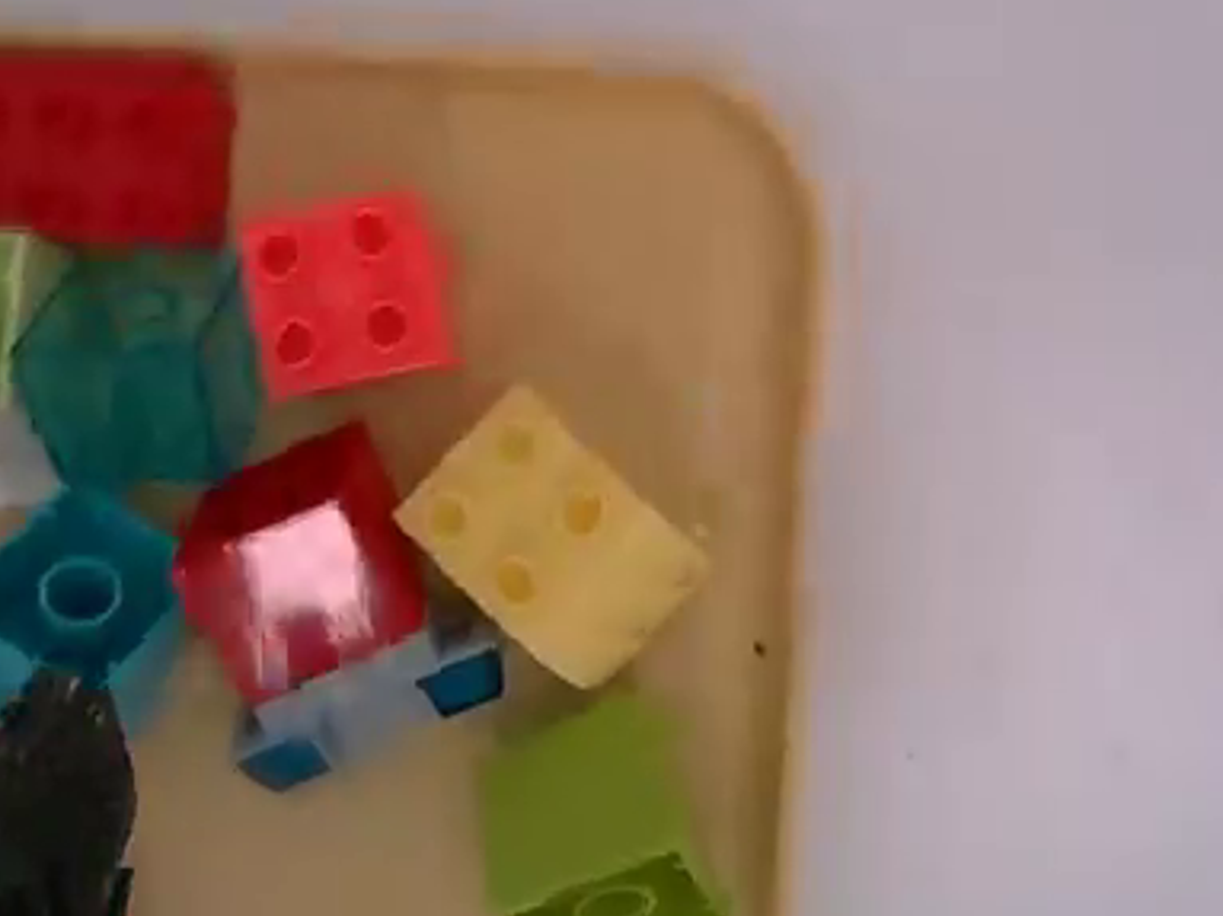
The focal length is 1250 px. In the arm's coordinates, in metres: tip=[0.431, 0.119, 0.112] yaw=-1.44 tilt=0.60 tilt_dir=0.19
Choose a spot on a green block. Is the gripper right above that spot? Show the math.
Green block: pixel (595, 831)
Where the gripper would land: (763, 585)
Error right in the image: about -0.028 m
Error up in the image: about -0.037 m
Image right, in the arm's axes = (cos(yaw), sin(yaw)) = (cos(-1.44), sin(-1.44)) = (0.130, -0.991)
Image up, in the arm's axes = (-sin(yaw), cos(yaw)) = (0.991, 0.130)
Move = error right * image right + error up * image up = -0.028 * (0.130, -0.991) + (-0.037) * (0.991, 0.130) = (-0.040, 0.023) m
Goal = tip + move = (0.431, 0.119) + (-0.040, 0.023) = (0.391, 0.142) m
Length of the move = sqrt((-0.040)^2 + 0.023^2) = 0.046 m
Lined up (within 0.02 m)? 0.046 >= 0.02, so no
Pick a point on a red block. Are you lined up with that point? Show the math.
Red block: pixel (298, 563)
Where the gripper would land: (763, 585)
Error right in the image: about -0.078 m
Error up in the image: about 0.006 m
Image right, in the arm's axes = (cos(yaw), sin(yaw)) = (cos(-1.44), sin(-1.44)) = (0.130, -0.991)
Image up, in the arm's axes = (-sin(yaw), cos(yaw)) = (0.991, 0.130)
Move = error right * image right + error up * image up = -0.078 * (0.130, -0.991) + 0.006 * (0.991, 0.130) = (-0.004, 0.078) m
Goal = tip + move = (0.431, 0.119) + (-0.004, 0.078) = (0.427, 0.197) m
Length of the move = sqrt((-0.004)^2 + 0.078^2) = 0.078 m
Lined up (within 0.02 m)? 0.078 >= 0.02, so no
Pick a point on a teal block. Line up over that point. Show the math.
Teal block: pixel (75, 592)
Where the gripper would land: (763, 585)
Error right in the image: about -0.118 m
Error up in the image: about 0.001 m
Image right, in the arm's axes = (cos(yaw), sin(yaw)) = (cos(-1.44), sin(-1.44)) = (0.130, -0.991)
Image up, in the arm's axes = (-sin(yaw), cos(yaw)) = (0.991, 0.130)
Move = error right * image right + error up * image up = -0.118 * (0.130, -0.991) + 0.001 * (0.991, 0.130) = (-0.014, 0.117) m
Goal = tip + move = (0.431, 0.119) + (-0.014, 0.117) = (0.417, 0.236) m
Length of the move = sqrt((-0.014)^2 + 0.117^2) = 0.118 m
Lined up before moving (within 0.02 m)? 0.118 >= 0.02, so no
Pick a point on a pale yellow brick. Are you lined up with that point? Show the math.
Pale yellow brick: pixel (554, 534)
Where the gripper would land: (763, 585)
Error right in the image: about -0.036 m
Error up in the image: about 0.011 m
Image right, in the arm's axes = (cos(yaw), sin(yaw)) = (cos(-1.44), sin(-1.44)) = (0.130, -0.991)
Image up, in the arm's axes = (-sin(yaw), cos(yaw)) = (0.991, 0.130)
Move = error right * image right + error up * image up = -0.036 * (0.130, -0.991) + 0.011 * (0.991, 0.130) = (0.006, 0.037) m
Goal = tip + move = (0.431, 0.119) + (0.006, 0.037) = (0.437, 0.156) m
Length of the move = sqrt(0.006^2 + 0.037^2) = 0.037 m
Lined up (within 0.02 m)? 0.037 >= 0.02, so no
